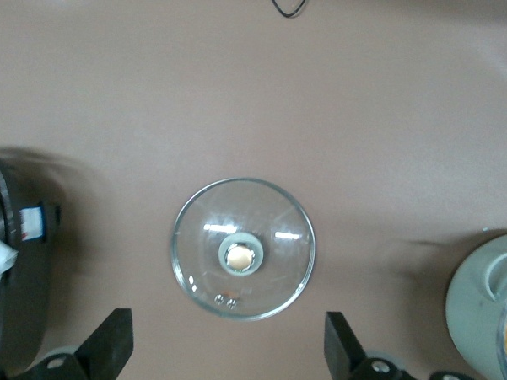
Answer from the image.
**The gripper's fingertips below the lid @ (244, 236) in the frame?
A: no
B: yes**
B

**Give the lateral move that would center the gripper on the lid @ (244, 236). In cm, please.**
Right: 0.1 cm

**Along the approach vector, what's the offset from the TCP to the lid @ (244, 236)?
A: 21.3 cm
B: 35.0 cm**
B

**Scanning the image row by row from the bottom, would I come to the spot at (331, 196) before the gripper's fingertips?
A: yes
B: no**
B

